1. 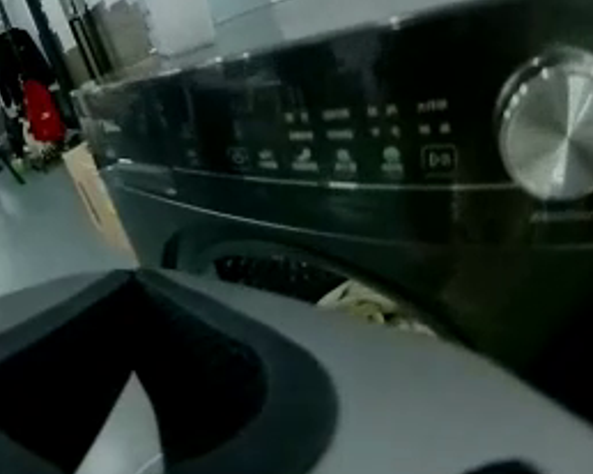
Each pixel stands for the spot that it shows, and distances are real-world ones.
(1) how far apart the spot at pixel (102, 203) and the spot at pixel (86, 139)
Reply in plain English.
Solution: Somewhere around 1.049 m.
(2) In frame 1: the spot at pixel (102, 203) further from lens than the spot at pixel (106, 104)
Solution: yes
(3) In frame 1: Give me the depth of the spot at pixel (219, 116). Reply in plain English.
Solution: The depth is 0.243 m.
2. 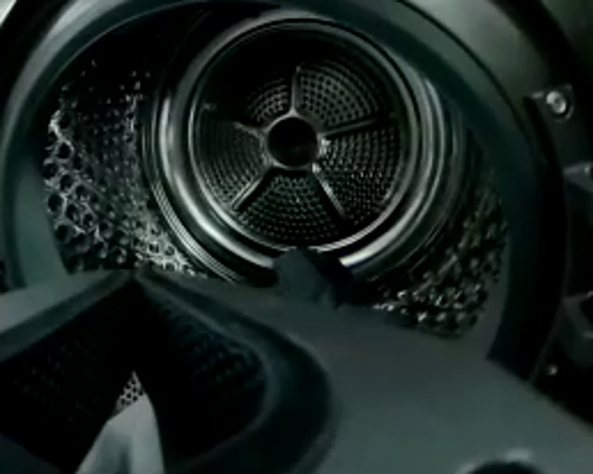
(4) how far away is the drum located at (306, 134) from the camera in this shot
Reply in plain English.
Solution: The depth is 0.638 m.
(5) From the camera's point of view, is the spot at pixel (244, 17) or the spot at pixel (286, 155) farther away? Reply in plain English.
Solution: Probably the spot at pixel (286, 155).
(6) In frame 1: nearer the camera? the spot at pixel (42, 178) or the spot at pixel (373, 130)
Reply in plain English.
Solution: The spot at pixel (373, 130), it seems.
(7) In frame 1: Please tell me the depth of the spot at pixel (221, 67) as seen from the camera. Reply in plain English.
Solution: Roughly 0.215 m.
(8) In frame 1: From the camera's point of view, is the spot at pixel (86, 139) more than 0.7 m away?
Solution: no
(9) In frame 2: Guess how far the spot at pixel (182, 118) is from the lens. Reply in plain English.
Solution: About 0.645 m.
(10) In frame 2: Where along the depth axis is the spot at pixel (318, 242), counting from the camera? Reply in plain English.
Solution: Its depth is about 0.719 m.
